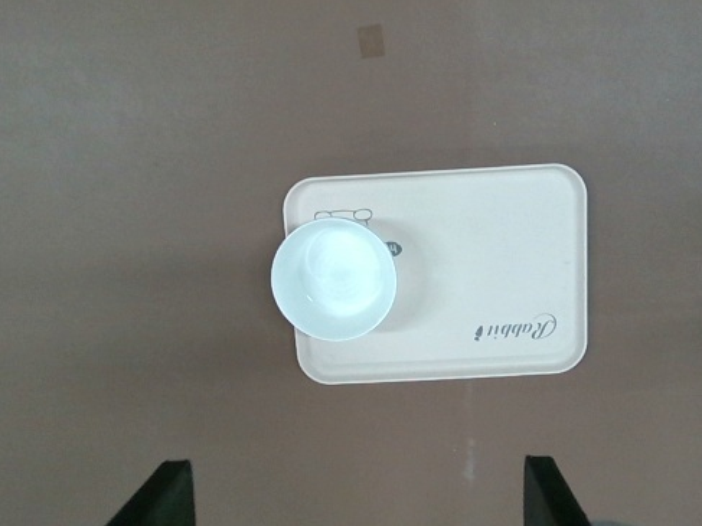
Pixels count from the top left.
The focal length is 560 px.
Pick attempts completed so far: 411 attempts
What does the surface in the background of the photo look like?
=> It is a plain, brownish flat surface.
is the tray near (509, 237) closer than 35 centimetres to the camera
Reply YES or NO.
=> NO
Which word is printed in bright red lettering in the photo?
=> The lettering is dark grey, not red; it says "Rabbit".
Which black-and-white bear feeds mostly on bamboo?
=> The giant panda
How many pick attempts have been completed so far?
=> So far, 411 attempts have been completed.
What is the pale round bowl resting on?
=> A white rectangular tray
